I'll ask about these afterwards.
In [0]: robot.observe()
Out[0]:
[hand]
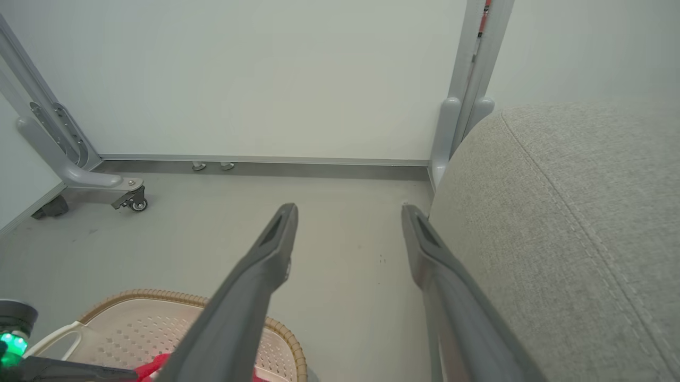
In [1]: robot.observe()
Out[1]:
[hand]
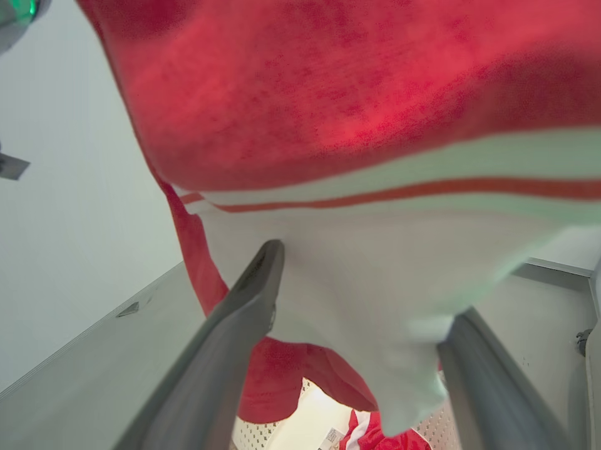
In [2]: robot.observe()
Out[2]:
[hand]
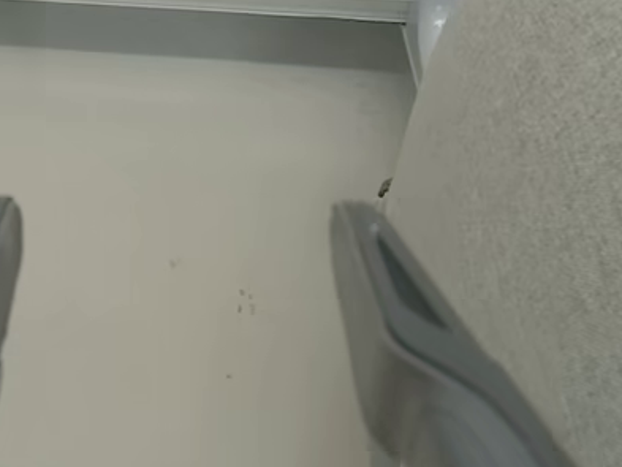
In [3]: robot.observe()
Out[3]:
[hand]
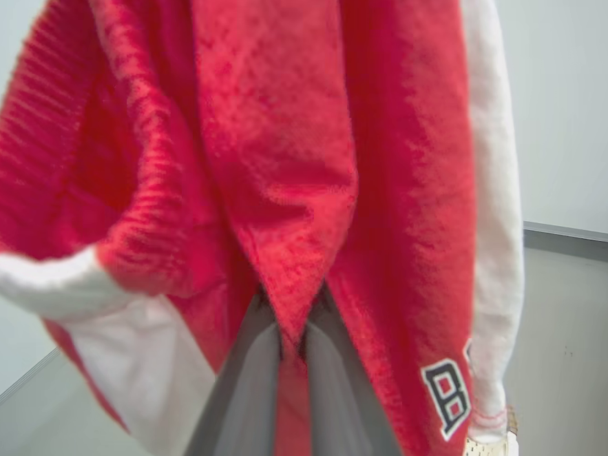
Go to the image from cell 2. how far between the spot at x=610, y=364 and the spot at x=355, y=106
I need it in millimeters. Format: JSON {"value_mm": 480}
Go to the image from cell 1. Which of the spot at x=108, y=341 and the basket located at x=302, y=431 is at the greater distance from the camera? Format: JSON {"value": "spot at x=108, y=341"}
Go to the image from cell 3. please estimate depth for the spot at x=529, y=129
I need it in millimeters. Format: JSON {"value_mm": 622}
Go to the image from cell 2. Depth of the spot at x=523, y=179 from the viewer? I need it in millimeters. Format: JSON {"value_mm": 226}
